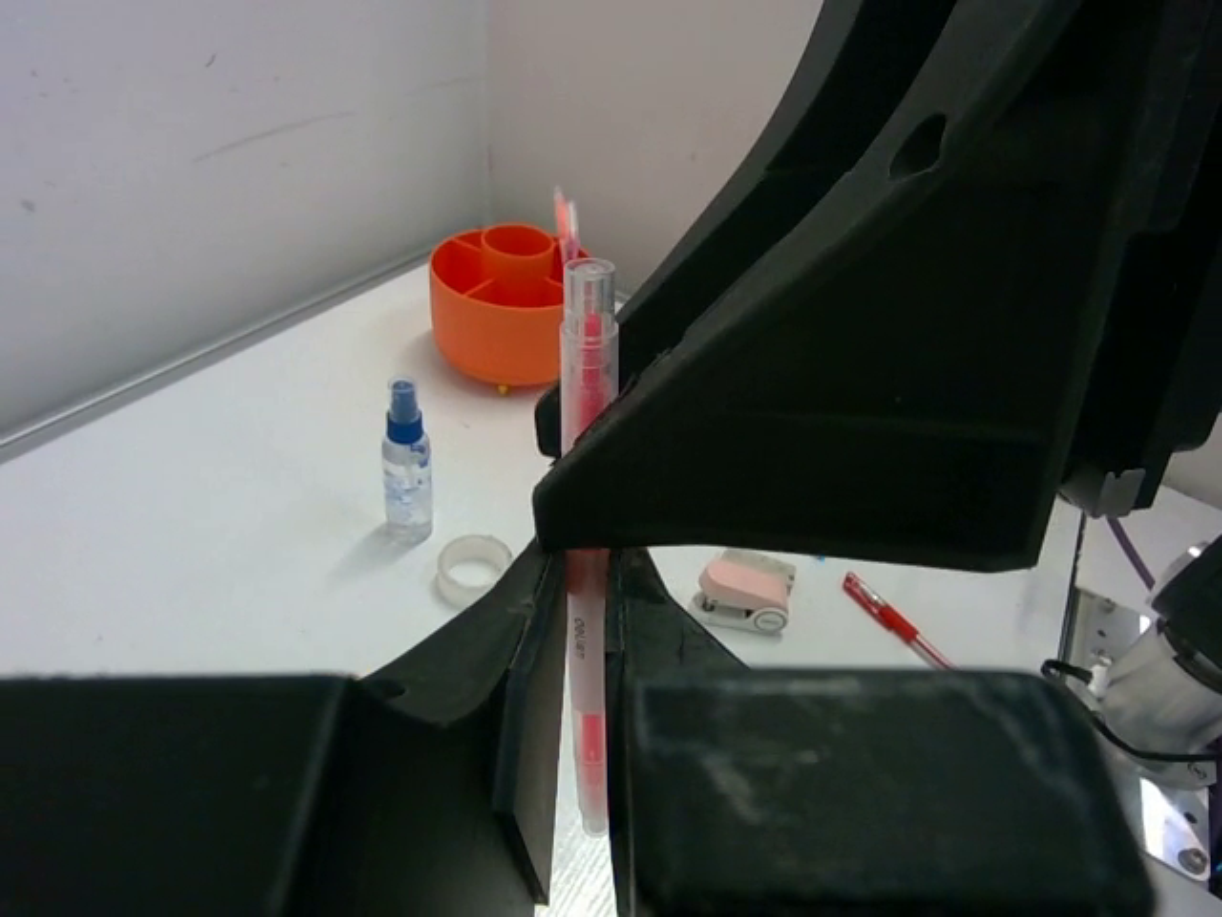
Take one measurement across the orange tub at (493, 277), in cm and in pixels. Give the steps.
Real size ≈ 13.9 cm
Edge pixels: (496, 226), (496, 384)
Apparent size = 384 - 226 = 158 px
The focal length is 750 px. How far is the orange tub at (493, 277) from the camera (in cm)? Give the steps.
Depth = focal length × real size / apparent size = 750 × 13.9 / 158 = 66.0 cm
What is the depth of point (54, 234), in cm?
55.6
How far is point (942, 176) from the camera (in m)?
0.09
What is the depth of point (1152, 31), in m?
0.08
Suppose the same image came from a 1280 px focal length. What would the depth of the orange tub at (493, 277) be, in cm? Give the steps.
Depth = focal length × real size / apparent size = 1280 × 13.9 / 158 = 112.6 cm
